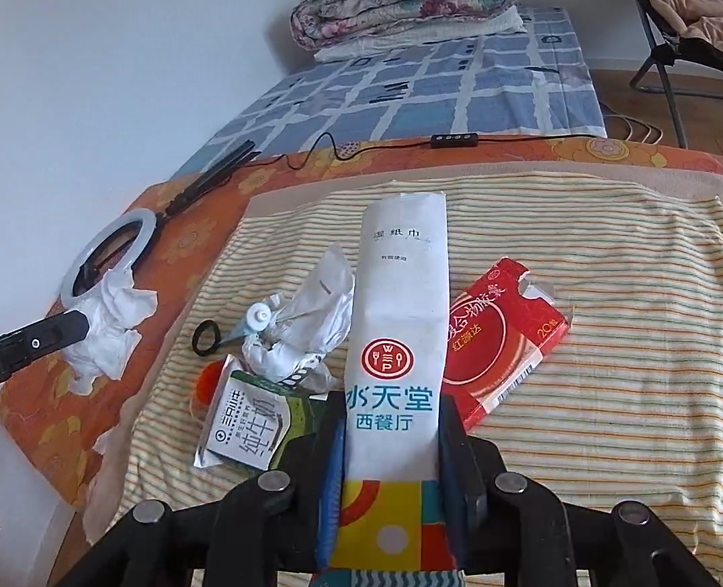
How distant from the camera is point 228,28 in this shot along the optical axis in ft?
3.521

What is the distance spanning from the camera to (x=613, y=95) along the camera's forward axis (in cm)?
119.8

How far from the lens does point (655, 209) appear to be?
0.338m

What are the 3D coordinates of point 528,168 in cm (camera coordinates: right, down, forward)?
(19.2, -14.6, 43.5)

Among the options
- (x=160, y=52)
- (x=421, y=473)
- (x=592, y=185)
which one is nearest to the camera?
(x=421, y=473)

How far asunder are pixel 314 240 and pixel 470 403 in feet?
0.901

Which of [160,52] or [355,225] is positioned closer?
[355,225]

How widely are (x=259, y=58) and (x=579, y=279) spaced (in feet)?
4.322

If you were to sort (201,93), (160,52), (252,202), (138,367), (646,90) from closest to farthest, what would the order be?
(138,367)
(252,202)
(160,52)
(201,93)
(646,90)

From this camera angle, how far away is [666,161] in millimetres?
423

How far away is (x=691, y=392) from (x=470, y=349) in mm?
177

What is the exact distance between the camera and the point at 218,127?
1121 millimetres

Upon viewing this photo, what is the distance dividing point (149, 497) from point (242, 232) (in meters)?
0.359

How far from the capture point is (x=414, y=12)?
1.047 metres

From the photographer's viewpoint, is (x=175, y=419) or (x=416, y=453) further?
(x=175, y=419)

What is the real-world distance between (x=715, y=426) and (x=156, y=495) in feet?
1.506

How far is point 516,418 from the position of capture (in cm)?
26.7

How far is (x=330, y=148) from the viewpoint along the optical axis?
0.677 meters

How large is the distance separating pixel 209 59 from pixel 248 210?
30.99 inches

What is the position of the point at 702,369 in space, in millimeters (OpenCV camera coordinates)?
(254, 58, 228)

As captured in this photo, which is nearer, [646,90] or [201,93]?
[201,93]

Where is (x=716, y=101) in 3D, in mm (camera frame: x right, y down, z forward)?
(1314, -729, 986)

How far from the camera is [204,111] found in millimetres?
1061
